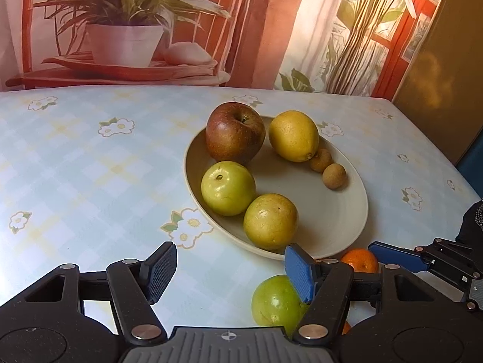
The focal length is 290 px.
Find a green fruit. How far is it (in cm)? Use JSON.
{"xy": [227, 185], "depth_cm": 23.2}
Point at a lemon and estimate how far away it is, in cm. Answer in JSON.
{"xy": [292, 132], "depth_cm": 29.7}
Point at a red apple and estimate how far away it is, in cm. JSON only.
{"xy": [234, 128], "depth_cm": 26.6}
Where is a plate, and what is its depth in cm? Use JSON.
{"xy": [333, 218], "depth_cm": 27.9}
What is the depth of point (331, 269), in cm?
9.5
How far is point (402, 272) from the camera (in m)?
0.084
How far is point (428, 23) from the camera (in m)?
0.519
